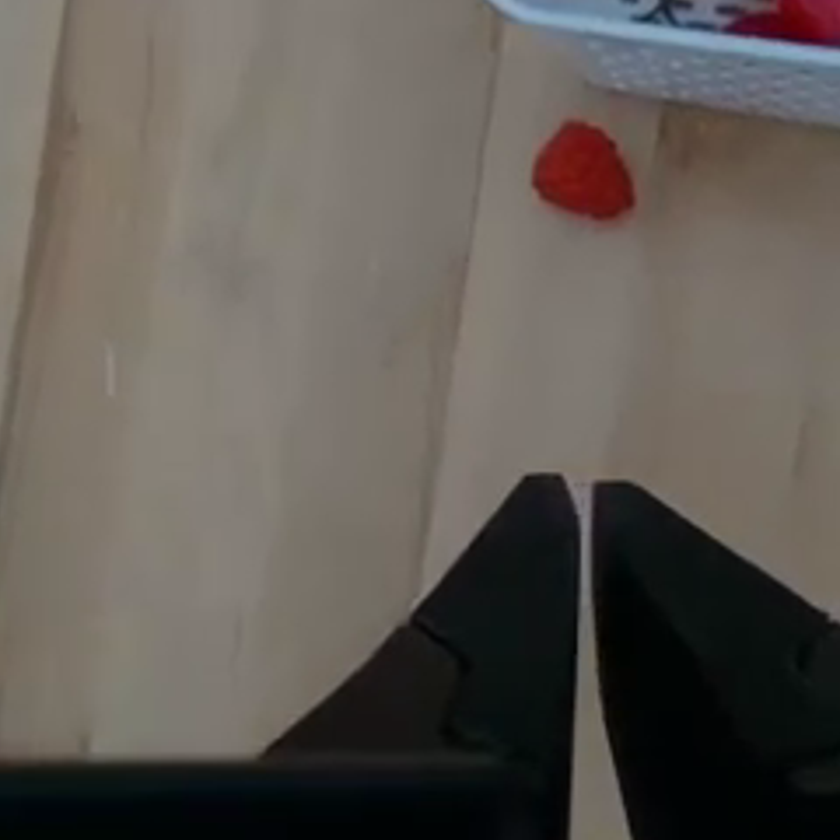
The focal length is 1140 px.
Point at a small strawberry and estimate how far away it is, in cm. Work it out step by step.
Pixel: (582, 176)
Edge pixels: (549, 140), (621, 211)
Apparent size = √((621 - 549)² + (211 - 140)²) = 101 px
Actual size ≈ 2.7 cm
Distance from the camera = focal length · actual size / apparent size = 1140 · 2.7 / 101 = 30.5 cm
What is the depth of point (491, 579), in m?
0.082
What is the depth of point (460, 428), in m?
0.314
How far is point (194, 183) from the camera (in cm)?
33.6
